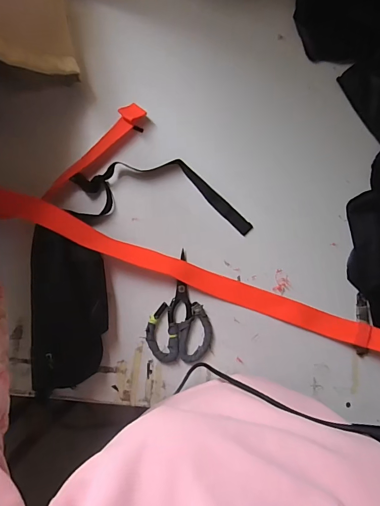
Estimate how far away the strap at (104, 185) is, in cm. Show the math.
Edge pixels: (76, 214), (251, 230)
Physical size ~ 30.4 cm
Size in pixels = sqrt((251 - 76)**2 + (230 - 214)**2) = 176 px
Focal length ~ 360 px
Depth = focal length * physical size / size in pixels = 360 * 30.4 / 176 = 62.2 cm
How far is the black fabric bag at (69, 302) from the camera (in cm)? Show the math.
Edge pixels: (42, 227), (42, 397)
Physical size ~ 26.8 cm
Size in pixels = 397 - 227 = 170 px
Depth = focal length * physical size / size in pixels = 360 * 26.8 / 170 = 56.8 cm
